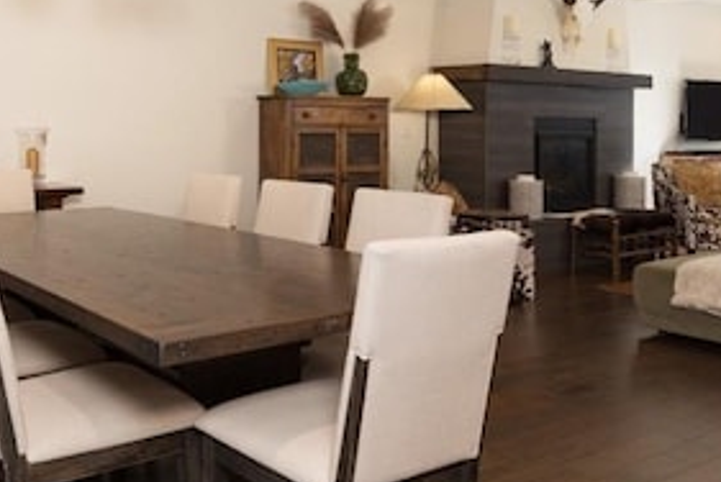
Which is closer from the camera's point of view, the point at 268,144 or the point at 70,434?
the point at 70,434

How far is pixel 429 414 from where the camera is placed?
179 cm

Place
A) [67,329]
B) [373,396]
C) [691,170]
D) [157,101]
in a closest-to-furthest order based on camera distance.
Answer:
1. [373,396]
2. [67,329]
3. [157,101]
4. [691,170]

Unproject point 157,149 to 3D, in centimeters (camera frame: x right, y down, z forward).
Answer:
(-134, -60, 531)

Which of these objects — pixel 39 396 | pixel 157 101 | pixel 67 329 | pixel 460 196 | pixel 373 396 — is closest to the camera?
pixel 373 396

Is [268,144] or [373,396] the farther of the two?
[268,144]

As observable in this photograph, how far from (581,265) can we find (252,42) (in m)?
3.38

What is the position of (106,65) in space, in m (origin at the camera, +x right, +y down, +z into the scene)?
(-1.60, -1.11, 4.98)

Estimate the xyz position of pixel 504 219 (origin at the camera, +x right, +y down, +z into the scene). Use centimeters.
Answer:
(95, -17, 587)

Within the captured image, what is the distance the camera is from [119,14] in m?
5.01

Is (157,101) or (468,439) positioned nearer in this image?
(468,439)

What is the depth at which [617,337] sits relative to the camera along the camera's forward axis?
16.3 feet

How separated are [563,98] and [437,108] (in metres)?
1.46

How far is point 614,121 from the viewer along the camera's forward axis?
7.81 m

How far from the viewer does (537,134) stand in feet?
23.3

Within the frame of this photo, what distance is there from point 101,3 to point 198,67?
81cm

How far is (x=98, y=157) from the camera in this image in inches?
198

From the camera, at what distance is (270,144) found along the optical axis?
18.6ft

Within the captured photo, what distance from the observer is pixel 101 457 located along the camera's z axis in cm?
189

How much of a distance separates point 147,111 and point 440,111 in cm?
271

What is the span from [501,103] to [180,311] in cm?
526

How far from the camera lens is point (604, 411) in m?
3.68

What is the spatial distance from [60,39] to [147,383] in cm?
326
